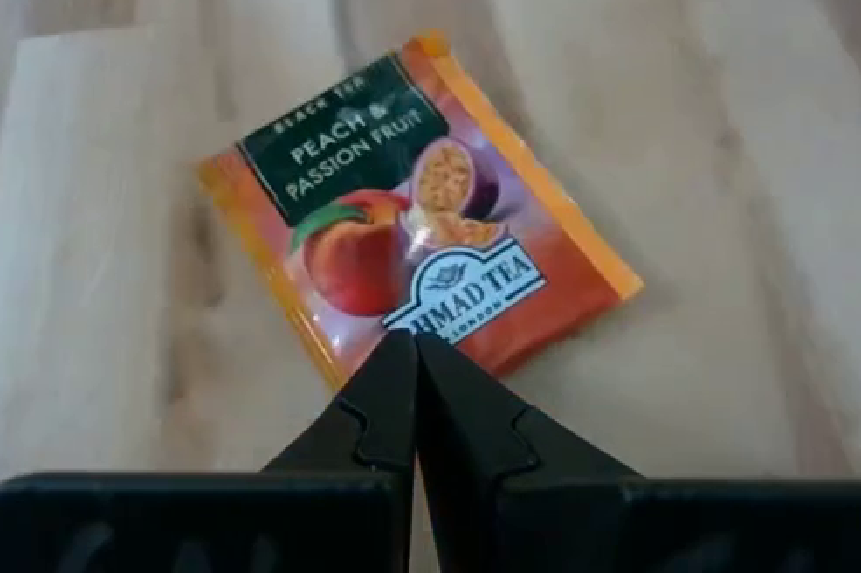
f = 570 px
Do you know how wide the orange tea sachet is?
Approx. 65 mm

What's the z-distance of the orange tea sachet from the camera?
Approx. 121 mm

